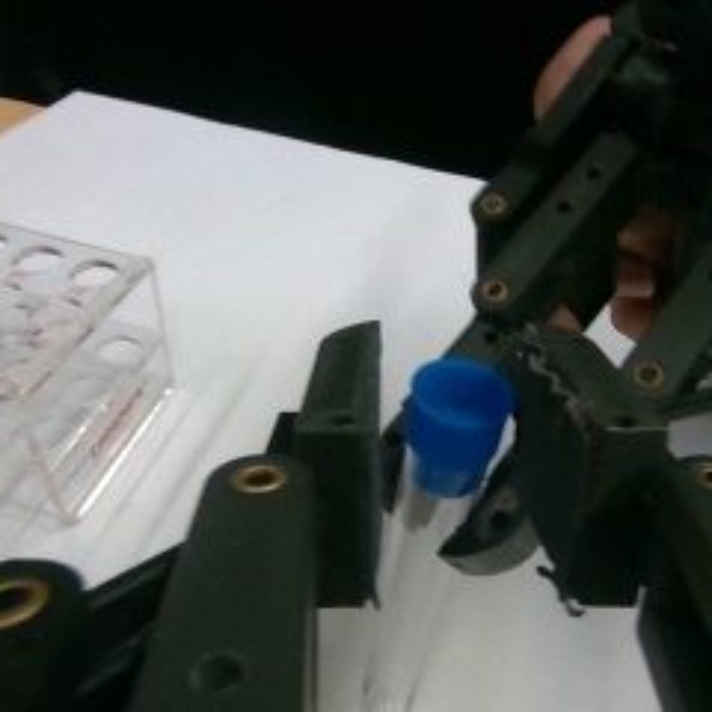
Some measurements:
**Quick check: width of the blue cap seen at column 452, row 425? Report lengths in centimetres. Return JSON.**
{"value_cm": 1.6}

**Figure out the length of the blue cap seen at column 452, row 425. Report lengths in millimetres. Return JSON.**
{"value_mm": 24}

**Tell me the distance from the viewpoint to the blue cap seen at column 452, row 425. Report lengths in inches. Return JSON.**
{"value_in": 3.9}

